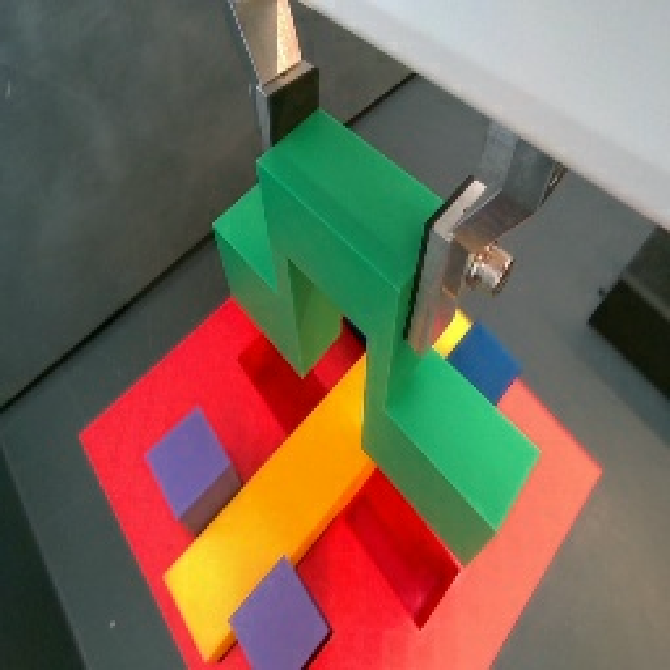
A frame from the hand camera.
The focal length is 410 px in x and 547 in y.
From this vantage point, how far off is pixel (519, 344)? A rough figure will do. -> ~34 centimetres
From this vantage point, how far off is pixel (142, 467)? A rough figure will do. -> ~25 centimetres
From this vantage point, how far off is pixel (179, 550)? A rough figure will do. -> ~23 centimetres
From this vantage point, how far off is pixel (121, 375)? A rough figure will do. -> ~33 centimetres
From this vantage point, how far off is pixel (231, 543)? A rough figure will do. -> ~20 centimetres
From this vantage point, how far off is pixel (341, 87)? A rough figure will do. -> ~43 centimetres
